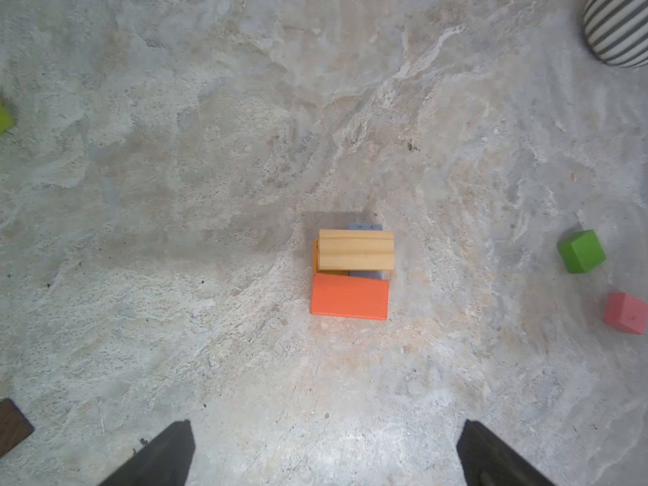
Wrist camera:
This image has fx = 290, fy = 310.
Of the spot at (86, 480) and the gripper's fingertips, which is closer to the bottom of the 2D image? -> the spot at (86, 480)
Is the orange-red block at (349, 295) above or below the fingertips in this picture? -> above
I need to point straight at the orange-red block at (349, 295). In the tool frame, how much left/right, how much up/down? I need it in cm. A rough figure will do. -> right by 2 cm and down by 3 cm
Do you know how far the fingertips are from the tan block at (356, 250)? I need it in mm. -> 147 mm
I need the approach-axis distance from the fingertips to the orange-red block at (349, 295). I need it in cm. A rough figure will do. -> 13 cm
